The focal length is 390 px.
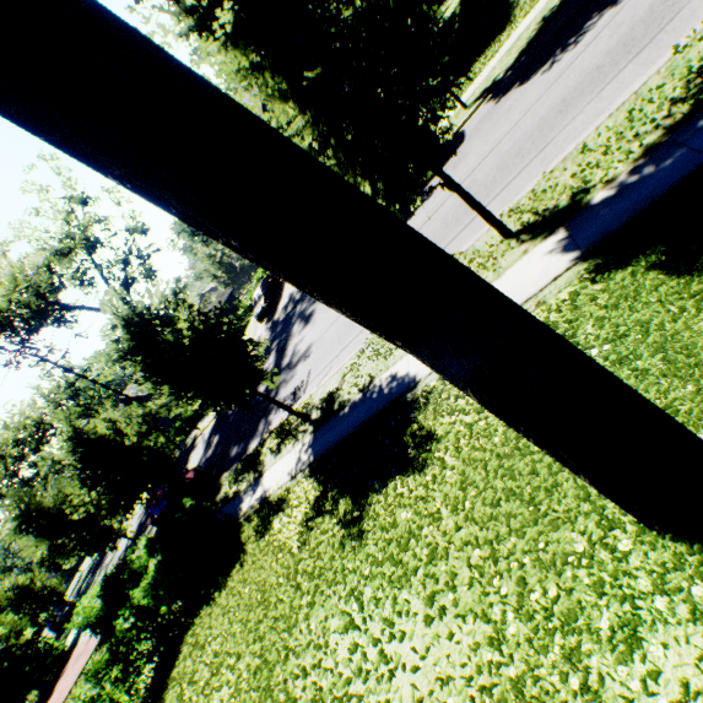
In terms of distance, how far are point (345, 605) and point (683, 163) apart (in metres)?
7.86

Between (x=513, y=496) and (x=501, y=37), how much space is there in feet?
68.2

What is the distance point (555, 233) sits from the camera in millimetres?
6707

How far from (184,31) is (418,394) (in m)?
7.00

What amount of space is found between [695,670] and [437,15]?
357 inches

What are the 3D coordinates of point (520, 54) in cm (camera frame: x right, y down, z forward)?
(602, -1054, 1356)

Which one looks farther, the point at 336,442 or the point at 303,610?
the point at 336,442

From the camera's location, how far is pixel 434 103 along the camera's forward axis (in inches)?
269

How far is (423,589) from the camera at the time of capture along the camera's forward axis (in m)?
4.74

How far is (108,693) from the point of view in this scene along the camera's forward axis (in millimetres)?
10449

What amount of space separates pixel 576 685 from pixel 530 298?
16.5ft

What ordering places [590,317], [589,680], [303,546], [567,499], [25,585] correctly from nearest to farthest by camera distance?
[589,680] → [567,499] → [590,317] → [303,546] → [25,585]

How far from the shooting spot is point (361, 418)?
9.29 meters

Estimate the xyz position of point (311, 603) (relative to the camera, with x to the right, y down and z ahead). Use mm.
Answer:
(-666, 4205, 6649)

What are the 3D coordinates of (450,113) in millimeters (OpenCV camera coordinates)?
(4531, -10810, 17528)

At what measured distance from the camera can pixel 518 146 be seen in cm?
1001

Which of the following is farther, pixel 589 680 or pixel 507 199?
pixel 507 199

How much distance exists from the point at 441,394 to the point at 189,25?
7.06 m

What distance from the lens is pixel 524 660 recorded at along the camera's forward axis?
11.0 ft

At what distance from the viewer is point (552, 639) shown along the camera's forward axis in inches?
126

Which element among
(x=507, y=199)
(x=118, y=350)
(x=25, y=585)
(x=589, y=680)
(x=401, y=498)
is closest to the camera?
(x=589, y=680)

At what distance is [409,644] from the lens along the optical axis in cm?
447

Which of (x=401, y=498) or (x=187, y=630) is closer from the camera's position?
(x=401, y=498)
